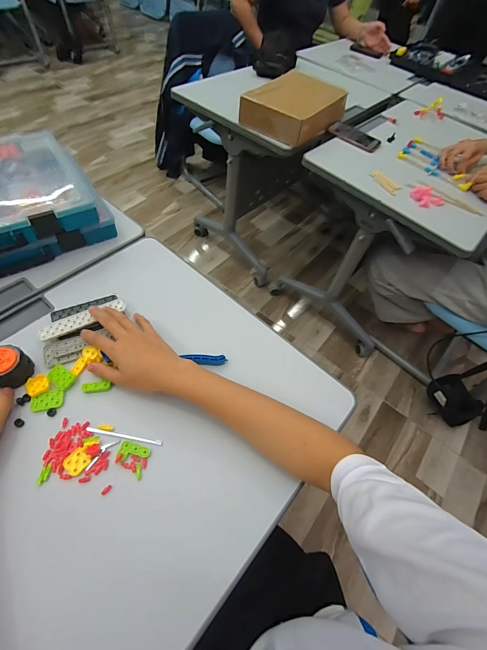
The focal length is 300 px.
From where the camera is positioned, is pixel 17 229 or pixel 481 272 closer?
pixel 17 229

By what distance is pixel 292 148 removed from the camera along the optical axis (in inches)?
33.70

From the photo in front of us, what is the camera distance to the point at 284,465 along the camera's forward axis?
36.8 centimetres

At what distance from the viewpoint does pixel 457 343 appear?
1.332 metres

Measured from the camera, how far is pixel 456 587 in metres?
0.197

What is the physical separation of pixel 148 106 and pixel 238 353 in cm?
246.9

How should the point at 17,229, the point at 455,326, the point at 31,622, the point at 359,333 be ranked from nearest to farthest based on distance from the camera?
the point at 31,622, the point at 17,229, the point at 455,326, the point at 359,333

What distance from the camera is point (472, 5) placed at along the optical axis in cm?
149.7

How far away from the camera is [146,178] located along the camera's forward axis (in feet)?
5.883

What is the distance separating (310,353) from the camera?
1252 millimetres

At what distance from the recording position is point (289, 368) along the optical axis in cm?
47.2

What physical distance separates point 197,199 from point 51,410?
1596mm

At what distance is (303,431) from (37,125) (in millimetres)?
2666

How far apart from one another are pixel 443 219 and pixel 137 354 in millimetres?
787

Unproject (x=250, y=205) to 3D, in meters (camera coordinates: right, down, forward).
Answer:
(0.031, -0.518, 1.323)

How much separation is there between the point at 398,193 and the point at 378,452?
0.829 metres

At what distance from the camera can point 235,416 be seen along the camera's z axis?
383 millimetres

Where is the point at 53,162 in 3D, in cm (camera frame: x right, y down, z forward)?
(-35.9, -30.7, 57.4)

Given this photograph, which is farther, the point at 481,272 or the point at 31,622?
the point at 481,272

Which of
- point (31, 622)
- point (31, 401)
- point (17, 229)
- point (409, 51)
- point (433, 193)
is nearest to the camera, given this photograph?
point (31, 622)

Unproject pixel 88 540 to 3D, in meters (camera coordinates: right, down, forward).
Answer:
(-0.172, 0.240, 0.338)

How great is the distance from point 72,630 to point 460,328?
3.814 feet

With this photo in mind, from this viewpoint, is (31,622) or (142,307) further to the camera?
(142,307)
